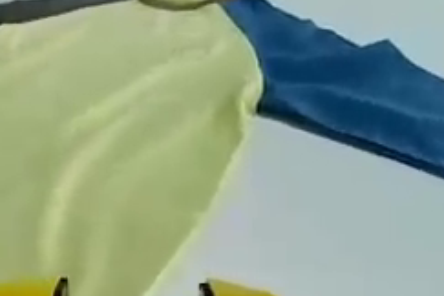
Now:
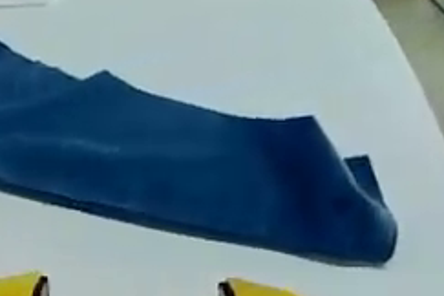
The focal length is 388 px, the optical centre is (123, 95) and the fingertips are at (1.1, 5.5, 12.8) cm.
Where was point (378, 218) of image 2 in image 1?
out of view
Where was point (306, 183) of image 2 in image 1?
out of view
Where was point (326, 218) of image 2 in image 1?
out of view
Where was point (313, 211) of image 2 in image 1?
out of view
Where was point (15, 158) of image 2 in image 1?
[330, 106]
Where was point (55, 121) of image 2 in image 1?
[352, 78]
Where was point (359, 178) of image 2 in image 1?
out of view
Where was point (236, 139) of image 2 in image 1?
out of view
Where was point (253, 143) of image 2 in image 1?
out of view
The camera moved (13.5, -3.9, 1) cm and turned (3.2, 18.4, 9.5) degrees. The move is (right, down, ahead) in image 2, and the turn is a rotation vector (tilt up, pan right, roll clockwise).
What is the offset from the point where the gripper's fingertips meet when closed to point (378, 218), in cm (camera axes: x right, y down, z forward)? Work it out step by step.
In image 1: out of view, so can't triangulate
Depth by eye ~ 16.9 cm
Right of the camera ~ 13.7 cm
Down from the camera ~ 6.6 cm
Offset = (right, down, depth) - fingertips = (13.7, 6.6, 16.9) - (1.1, 5.5, 12.8) = (12.6, 1.1, 4.1) cm
Between the fingers? no
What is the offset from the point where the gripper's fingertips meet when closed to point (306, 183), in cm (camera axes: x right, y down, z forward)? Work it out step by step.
In image 1: out of view, so can't triangulate
Depth by eye ~ 20.6 cm
Right of the camera ~ 10.7 cm
Down from the camera ~ 5.2 cm
Offset = (right, down, depth) - fingertips = (10.7, 5.2, 20.6) - (1.1, 5.5, 12.8) = (9.6, -0.3, 7.8) cm
Between the fingers? no
